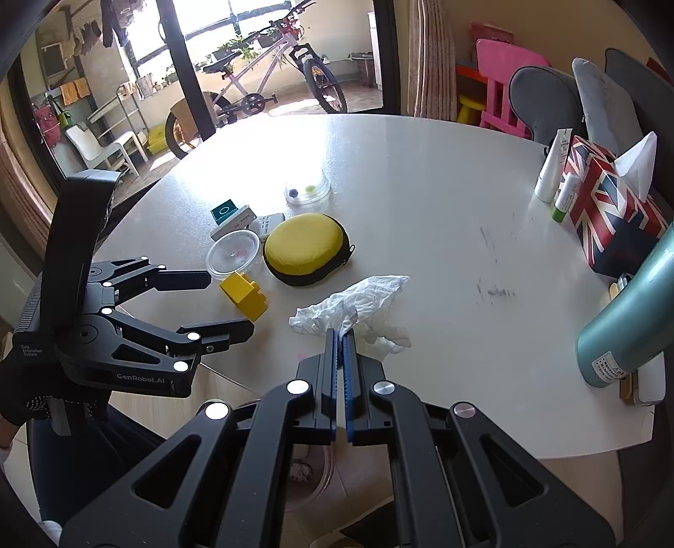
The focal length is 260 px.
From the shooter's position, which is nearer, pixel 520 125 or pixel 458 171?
pixel 458 171

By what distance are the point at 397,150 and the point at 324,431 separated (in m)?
0.39

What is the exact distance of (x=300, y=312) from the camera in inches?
5.79

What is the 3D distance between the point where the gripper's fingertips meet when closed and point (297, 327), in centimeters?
3.0

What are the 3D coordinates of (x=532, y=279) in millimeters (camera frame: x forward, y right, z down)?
(199, 189, 6)

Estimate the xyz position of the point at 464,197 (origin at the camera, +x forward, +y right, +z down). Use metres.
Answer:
(0.280, 0.155, -0.093)

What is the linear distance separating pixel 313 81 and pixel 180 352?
1.68m

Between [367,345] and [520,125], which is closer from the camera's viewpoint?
[367,345]

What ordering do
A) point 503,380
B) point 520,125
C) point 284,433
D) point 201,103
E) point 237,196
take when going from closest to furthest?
point 284,433, point 503,380, point 237,196, point 520,125, point 201,103

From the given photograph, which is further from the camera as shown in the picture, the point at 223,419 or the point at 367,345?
the point at 367,345

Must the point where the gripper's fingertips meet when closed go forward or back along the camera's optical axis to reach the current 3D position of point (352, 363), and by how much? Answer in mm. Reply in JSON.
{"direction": "back", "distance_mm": 32}

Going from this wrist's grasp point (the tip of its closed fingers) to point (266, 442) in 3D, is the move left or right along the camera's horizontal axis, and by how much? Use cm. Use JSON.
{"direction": "left", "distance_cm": 1.9}

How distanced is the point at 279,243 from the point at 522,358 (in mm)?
232

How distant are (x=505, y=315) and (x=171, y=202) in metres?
0.51

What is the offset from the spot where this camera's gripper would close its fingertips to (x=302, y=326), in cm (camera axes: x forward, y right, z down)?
(1.5, -2.1, -0.7)

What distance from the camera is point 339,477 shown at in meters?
0.46

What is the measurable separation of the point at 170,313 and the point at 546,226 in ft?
1.46

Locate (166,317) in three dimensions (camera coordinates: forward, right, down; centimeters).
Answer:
(23.4, -18.4, 4.7)

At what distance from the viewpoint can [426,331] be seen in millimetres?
191

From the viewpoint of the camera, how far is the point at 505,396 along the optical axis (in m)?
0.15

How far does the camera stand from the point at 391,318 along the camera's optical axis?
0.661ft

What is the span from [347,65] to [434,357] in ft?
9.68

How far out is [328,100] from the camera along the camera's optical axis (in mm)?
1416

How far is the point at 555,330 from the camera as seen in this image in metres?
0.17

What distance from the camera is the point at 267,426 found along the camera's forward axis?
6.2cm

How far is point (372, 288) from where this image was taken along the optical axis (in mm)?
137

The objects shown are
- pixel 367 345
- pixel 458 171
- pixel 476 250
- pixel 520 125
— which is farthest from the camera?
pixel 520 125
